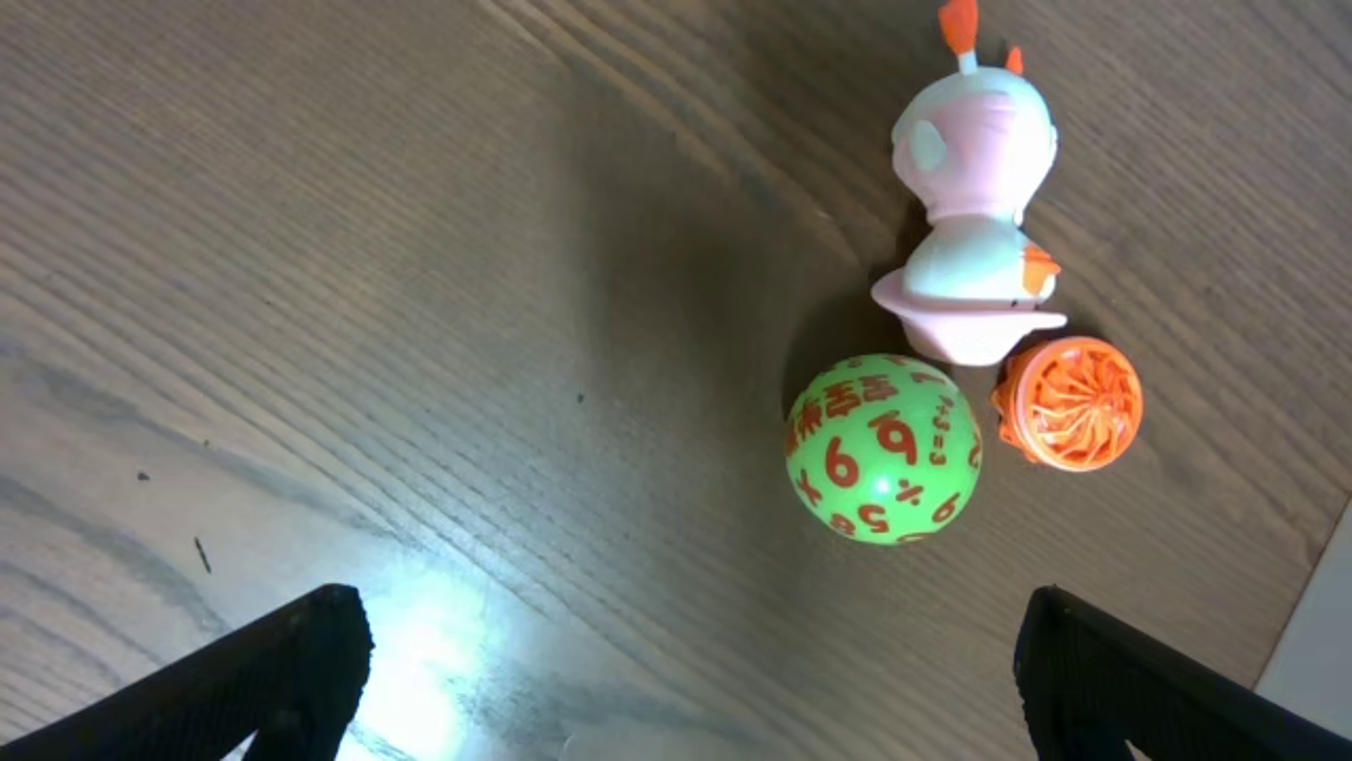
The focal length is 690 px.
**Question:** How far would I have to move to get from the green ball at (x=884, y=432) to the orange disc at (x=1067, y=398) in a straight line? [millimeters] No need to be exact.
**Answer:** 99mm

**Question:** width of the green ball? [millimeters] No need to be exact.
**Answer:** 62mm

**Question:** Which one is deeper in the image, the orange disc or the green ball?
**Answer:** the orange disc

